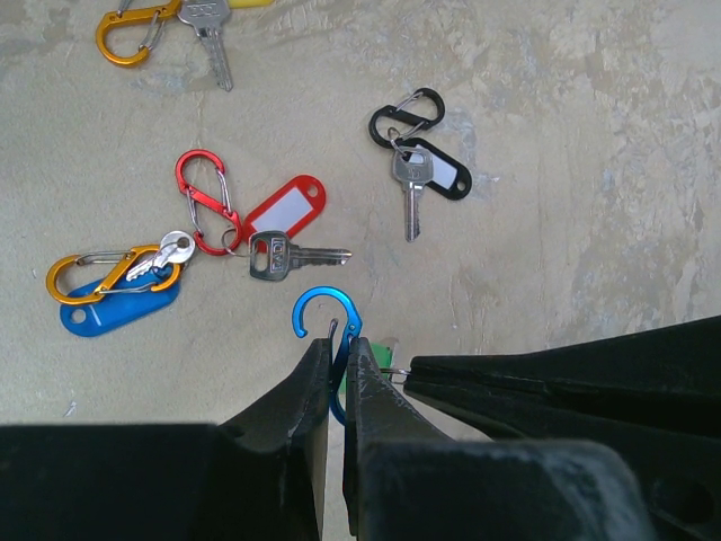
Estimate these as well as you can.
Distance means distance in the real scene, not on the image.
distance from the spot at pixel (648, 418) to the spot at pixel (516, 295) is roughly 182 mm
Of the spot at pixel (648, 418) and the blue S-shaped clip near (353, 319), the one sitting further away is the blue S-shaped clip near (353, 319).
The spot at pixel (264, 85) lies at roughly 223 mm from the camera.
Seen from the camera, the spot at pixel (151, 418) lies at a depth of 194 mm.
The spot at pixel (516, 295) appears at a camera distance of 270 mm.
Relative to the camera, the spot at pixel (409, 380) sits at a depth of 138 mm.
